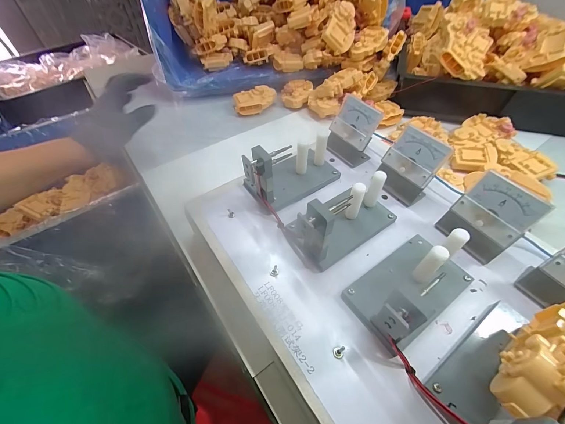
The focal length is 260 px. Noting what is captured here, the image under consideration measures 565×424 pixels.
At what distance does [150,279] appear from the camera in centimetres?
59.4

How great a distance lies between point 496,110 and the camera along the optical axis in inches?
20.79

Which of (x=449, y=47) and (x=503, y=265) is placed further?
(x=449, y=47)

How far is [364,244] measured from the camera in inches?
12.02

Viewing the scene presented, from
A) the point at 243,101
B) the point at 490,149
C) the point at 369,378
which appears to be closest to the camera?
the point at 369,378

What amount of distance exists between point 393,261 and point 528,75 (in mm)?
517

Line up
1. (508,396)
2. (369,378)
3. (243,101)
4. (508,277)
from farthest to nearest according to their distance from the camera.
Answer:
(243,101) > (508,277) > (369,378) > (508,396)

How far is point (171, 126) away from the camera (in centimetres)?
59.3

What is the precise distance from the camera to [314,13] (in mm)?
583

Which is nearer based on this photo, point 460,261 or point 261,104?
point 460,261

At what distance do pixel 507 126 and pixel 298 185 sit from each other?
0.46 m

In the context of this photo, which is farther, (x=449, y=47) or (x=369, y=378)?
(x=449, y=47)

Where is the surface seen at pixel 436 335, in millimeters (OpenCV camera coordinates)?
(143, 114, 241)

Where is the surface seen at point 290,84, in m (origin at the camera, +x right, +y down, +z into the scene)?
(0.020, -0.317, 0.647)

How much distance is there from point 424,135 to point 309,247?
19.4cm

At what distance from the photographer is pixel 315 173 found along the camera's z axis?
14.61 inches

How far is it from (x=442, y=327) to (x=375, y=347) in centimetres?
6.8

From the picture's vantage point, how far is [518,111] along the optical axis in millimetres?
527

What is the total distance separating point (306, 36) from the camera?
64.3cm

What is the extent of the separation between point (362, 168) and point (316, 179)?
77 millimetres

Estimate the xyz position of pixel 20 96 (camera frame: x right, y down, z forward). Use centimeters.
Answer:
(-85.3, -37.4, 84.5)

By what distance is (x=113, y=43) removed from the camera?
1067 mm

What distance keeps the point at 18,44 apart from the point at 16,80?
1.46 meters
